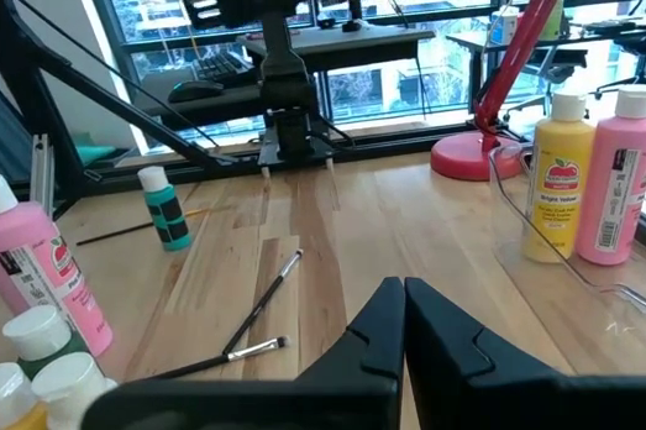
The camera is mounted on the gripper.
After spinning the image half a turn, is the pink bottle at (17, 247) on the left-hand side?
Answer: No
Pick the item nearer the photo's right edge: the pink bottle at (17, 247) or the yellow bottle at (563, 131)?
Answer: The yellow bottle
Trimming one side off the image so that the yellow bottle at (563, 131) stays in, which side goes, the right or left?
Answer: Left
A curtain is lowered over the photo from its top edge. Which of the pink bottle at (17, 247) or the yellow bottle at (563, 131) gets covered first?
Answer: The yellow bottle
